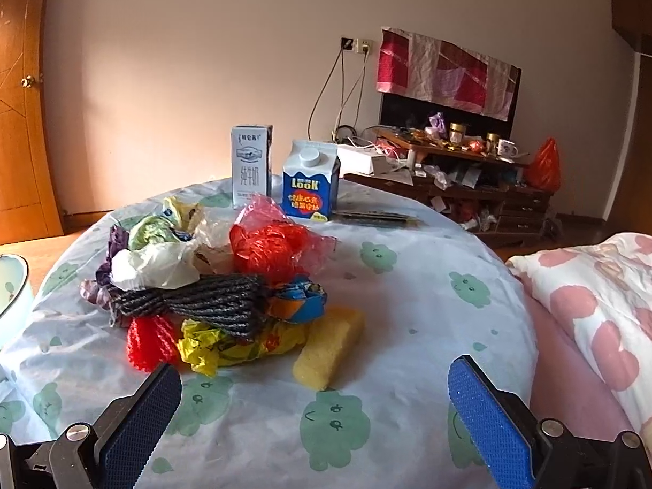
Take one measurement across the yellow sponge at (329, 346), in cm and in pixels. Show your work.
Actual span ≈ 3.2 cm
Opposite edges: (308, 333), (344, 355)
Span in pixels = √((344 − 308)² + (355 − 333)²) = 42 px
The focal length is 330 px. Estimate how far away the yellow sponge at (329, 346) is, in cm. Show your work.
Distance = focal length × actual span / span in pixels = 330 × 3.2 / 42 = 25.1 cm
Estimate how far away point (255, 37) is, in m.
1.403
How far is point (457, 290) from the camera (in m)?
0.339
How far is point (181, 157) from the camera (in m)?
1.681
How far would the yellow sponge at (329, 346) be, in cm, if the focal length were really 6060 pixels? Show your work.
Distance = focal length × actual span / span in pixels = 6060 × 3.2 / 42 = 461.7 cm
